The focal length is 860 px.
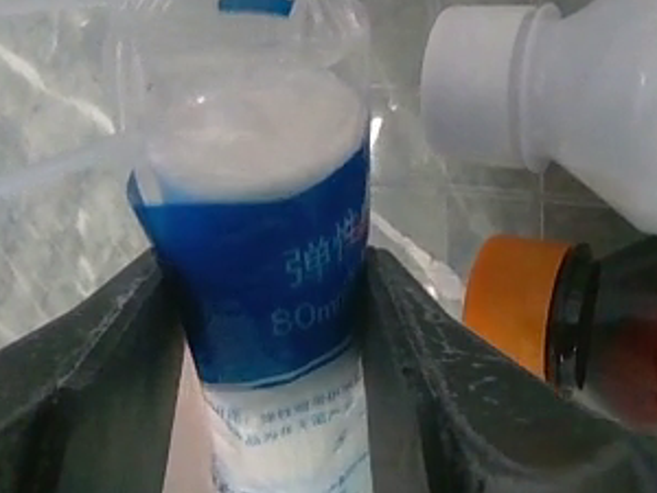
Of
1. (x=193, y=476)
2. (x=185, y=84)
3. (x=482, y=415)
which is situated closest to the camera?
(x=482, y=415)

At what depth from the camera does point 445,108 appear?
0.15 metres

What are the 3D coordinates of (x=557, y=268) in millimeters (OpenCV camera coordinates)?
(41, 4, 155)

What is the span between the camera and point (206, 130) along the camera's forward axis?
0.12 meters

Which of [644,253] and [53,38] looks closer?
[644,253]

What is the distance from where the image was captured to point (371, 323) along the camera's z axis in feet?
0.42

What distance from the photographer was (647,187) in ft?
0.44

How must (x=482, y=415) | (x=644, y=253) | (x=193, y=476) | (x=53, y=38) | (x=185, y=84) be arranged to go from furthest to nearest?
(x=193, y=476), (x=53, y=38), (x=644, y=253), (x=185, y=84), (x=482, y=415)

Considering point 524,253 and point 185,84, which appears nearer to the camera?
point 185,84

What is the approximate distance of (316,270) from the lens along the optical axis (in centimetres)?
12.8

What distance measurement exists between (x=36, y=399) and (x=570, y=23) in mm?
98

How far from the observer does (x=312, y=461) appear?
6.08 inches

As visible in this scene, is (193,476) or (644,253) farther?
(193,476)

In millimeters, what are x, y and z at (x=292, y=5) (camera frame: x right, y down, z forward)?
(-5, -35, 121)

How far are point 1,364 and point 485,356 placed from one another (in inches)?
2.06

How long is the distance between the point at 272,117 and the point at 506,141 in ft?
0.16

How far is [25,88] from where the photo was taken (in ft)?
0.80

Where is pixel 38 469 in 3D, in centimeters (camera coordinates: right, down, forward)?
(-2.3, 1.8, 7.0)

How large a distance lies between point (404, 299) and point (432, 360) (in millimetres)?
22

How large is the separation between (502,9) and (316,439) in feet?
0.26

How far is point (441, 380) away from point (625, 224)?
0.331 feet

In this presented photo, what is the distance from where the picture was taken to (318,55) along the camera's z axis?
121mm

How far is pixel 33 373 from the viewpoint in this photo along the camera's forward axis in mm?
89
